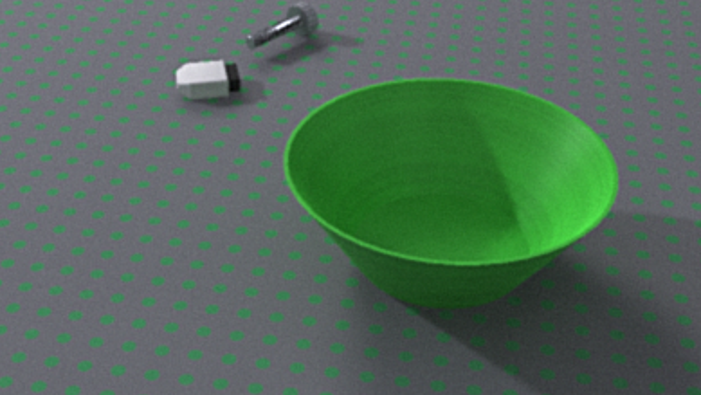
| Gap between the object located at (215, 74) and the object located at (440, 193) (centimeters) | 10.7 |
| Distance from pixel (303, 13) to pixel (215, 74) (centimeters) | 7.9 |
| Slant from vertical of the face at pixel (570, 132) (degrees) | 33 |
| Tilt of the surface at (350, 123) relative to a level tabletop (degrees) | 58 |
